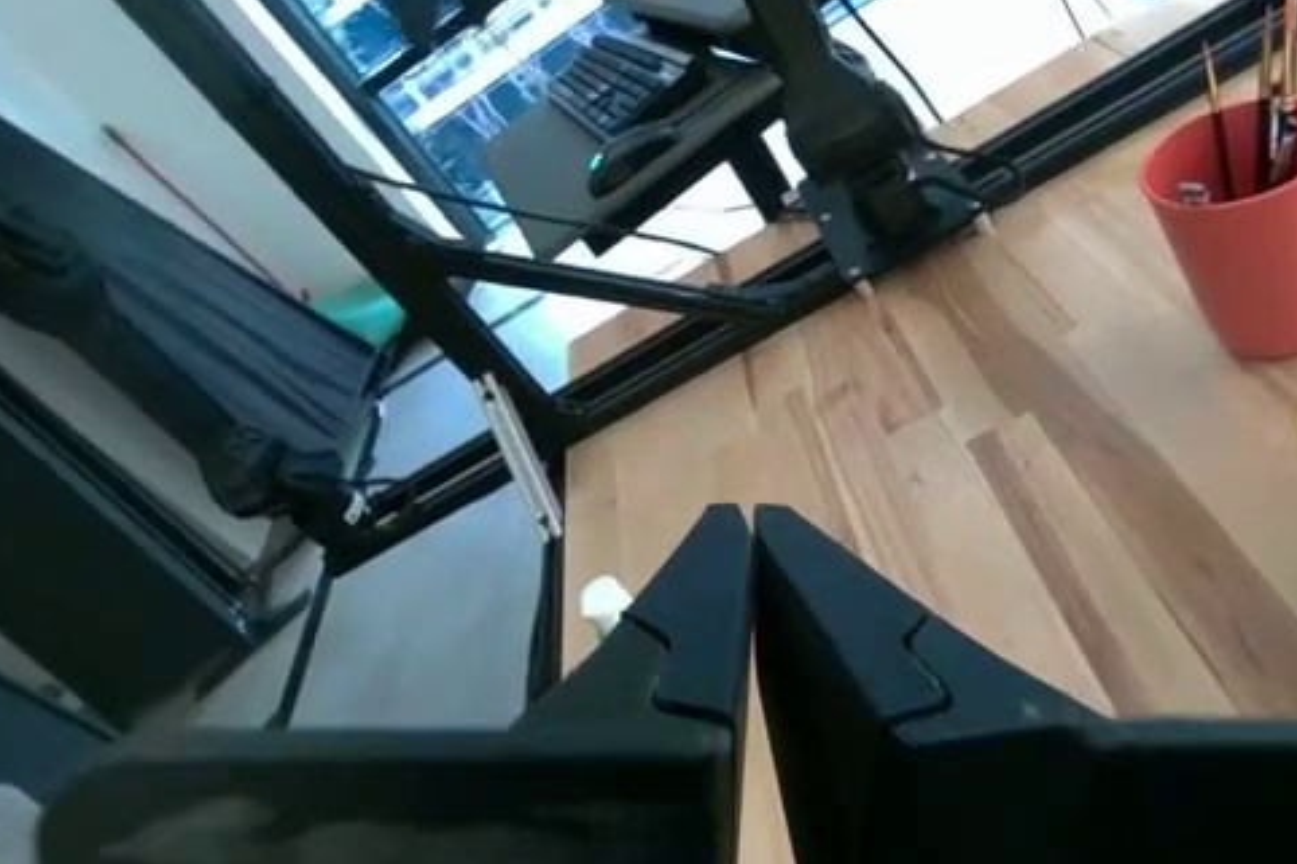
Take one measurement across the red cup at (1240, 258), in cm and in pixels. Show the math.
True size ≈ 13.3 cm
Edges: (1239, 356), (1244, 103)
Size in pixels = sqrt((1244 - 1239)^2 + (356 - 103)^2) = 253 px
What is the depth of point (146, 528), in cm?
257.9
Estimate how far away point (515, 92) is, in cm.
360.7
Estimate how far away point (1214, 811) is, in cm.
3.5
